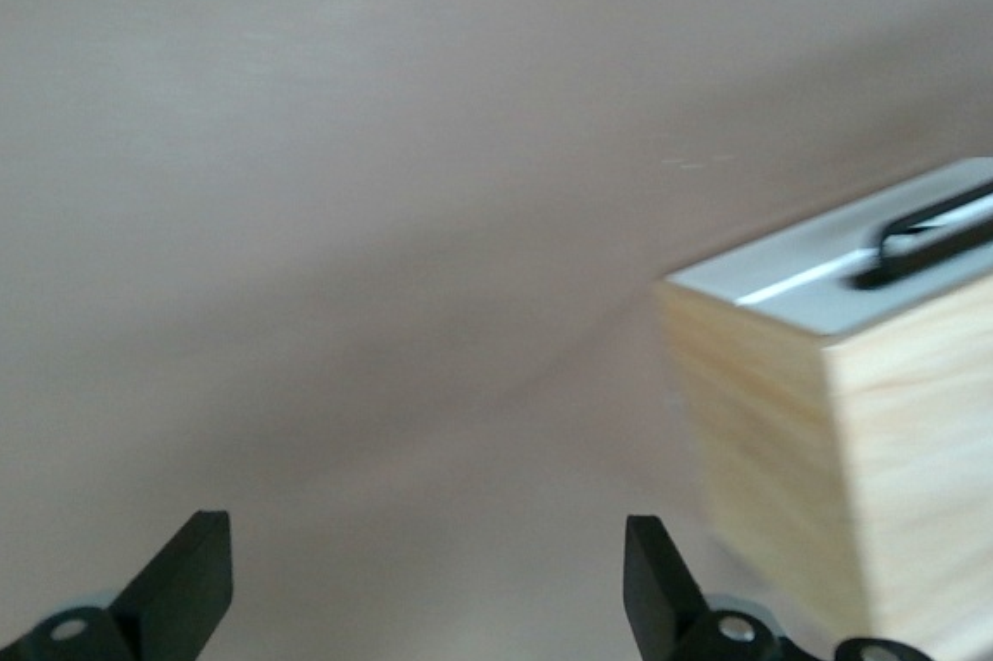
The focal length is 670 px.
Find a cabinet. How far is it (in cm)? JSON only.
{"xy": [885, 440], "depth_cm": 40.4}
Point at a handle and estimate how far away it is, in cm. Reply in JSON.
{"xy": [950, 220], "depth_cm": 44.5}
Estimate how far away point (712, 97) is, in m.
0.550
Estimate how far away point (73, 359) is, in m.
0.467
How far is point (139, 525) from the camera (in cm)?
49.7
